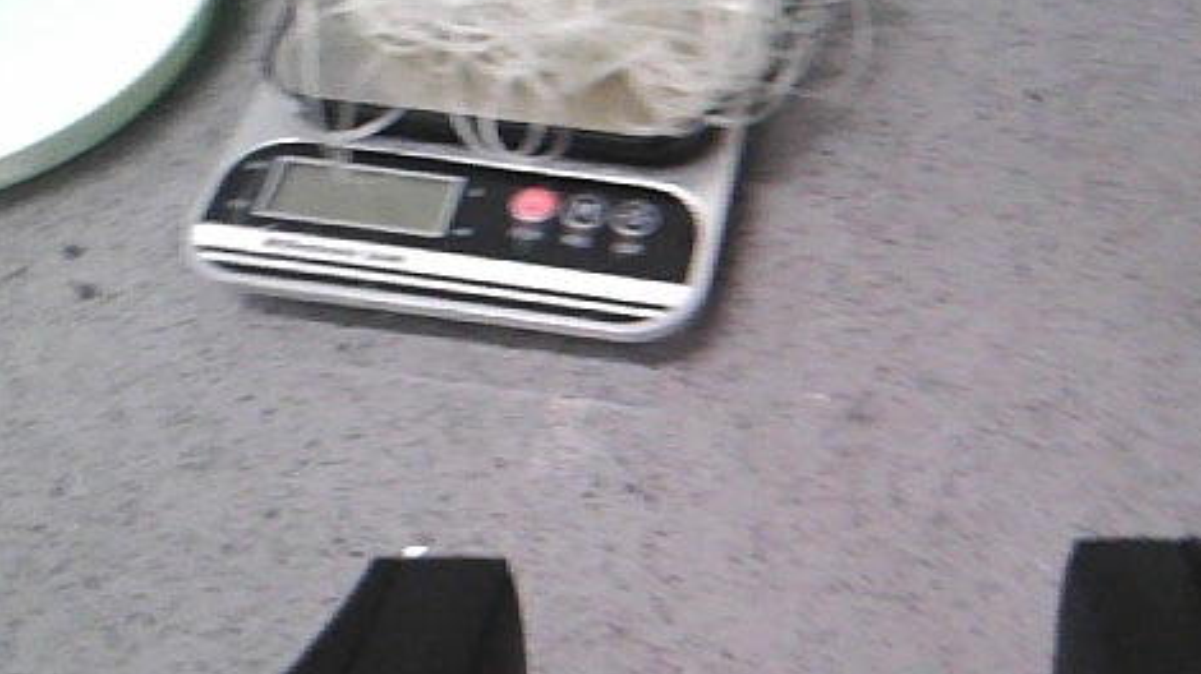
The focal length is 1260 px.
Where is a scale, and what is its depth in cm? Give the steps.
Position in the image: (596, 238)
Edge pixels: (222, 163), (718, 247)
Size in the image = √((718 - 222)² + (247 - 163)²) = 503 px
Actual size ≈ 14.7 cm
Depth = focal length · actual size / size in the image = 1260 · 14.7 / 503 = 36.8 cm
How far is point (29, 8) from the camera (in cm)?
43.2
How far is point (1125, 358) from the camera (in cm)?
34.9
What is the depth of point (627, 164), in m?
0.363
